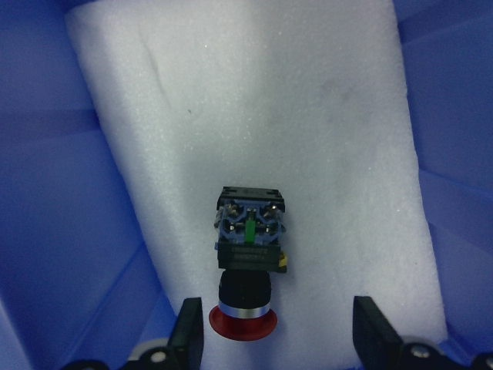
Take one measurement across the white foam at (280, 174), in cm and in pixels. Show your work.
True size ≈ 16.9 cm
Edge pixels: (133, 199), (415, 153)
Size in the image = √((415 − 133)² + (199 − 153)²) = 286 px
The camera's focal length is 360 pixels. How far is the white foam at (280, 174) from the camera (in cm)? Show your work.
Distance from the camera = focal length × true size ÷ size in the image = 360 × 16.9 ÷ 286 = 21.3 cm
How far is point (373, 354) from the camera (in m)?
0.12
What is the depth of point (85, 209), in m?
0.17
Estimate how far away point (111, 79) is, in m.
0.20
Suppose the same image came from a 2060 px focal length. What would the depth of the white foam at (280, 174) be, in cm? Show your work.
Distance from the camera = focal length × true size ÷ size in the image = 2060 × 16.9 ÷ 286 = 121.7 cm
